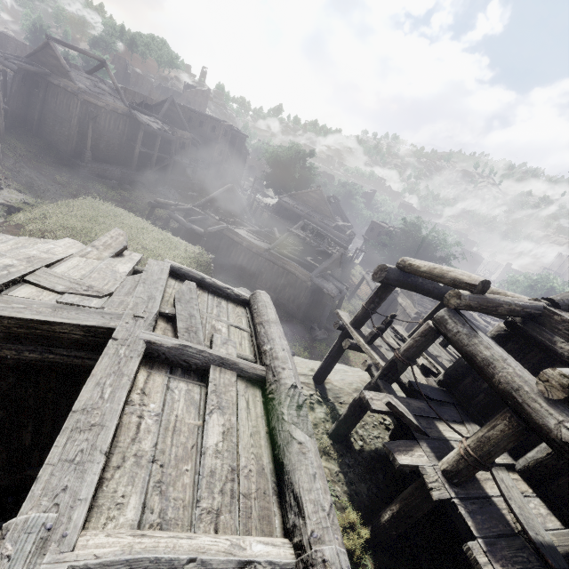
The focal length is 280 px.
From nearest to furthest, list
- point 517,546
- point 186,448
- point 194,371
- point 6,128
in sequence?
point 186,448 → point 194,371 → point 517,546 → point 6,128

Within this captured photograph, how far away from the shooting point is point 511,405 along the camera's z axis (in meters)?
4.39

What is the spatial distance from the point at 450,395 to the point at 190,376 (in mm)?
6937

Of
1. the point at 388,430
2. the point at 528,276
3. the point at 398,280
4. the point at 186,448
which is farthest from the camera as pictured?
the point at 528,276

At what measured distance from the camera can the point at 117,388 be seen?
2826 mm

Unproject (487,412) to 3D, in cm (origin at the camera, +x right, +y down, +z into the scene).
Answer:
(479, 303, 671)

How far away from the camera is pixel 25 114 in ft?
92.9

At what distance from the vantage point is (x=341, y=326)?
9.14 m

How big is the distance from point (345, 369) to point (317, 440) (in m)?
4.77

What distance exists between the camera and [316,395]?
382 inches

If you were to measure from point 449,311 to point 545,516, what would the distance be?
3.82m

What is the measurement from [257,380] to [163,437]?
1.53 m

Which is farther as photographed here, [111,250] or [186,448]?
[111,250]

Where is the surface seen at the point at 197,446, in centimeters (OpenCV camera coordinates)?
(-91, 169, 297)

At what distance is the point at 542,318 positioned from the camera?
6.24 metres

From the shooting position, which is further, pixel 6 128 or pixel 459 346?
pixel 6 128

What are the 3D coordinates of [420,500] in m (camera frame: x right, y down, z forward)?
(2.51, 3.99, 5.24)

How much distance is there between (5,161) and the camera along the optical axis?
2044cm

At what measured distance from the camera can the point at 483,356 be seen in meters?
4.96

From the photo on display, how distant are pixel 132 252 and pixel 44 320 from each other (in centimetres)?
351

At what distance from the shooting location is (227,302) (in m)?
5.80

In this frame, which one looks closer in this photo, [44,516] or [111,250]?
[44,516]

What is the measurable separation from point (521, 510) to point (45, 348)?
302 inches
